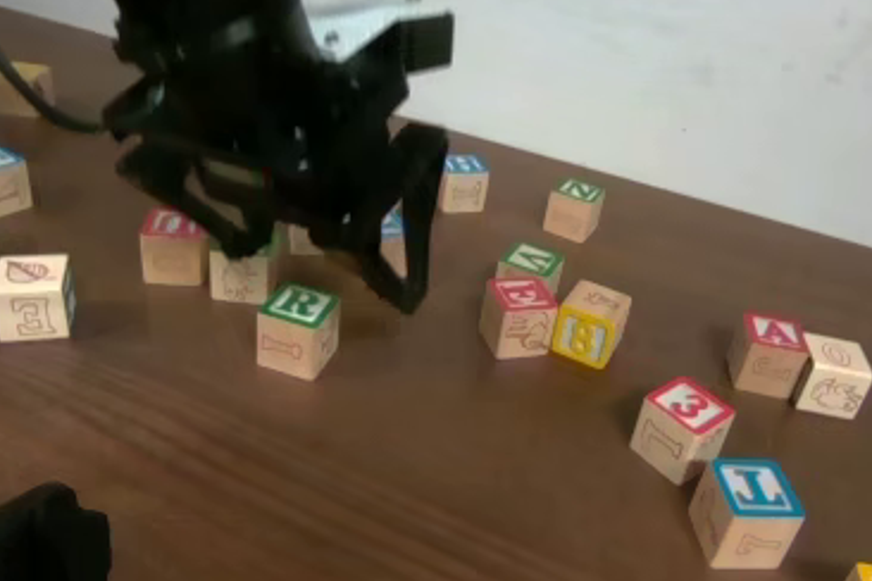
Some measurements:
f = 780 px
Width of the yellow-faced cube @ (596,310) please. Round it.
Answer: 0.03 m
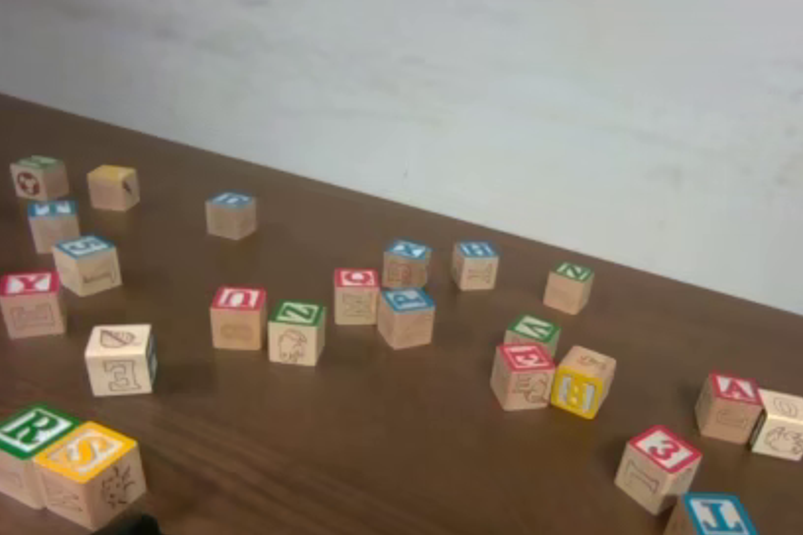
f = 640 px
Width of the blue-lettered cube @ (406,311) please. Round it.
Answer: 0.04 m
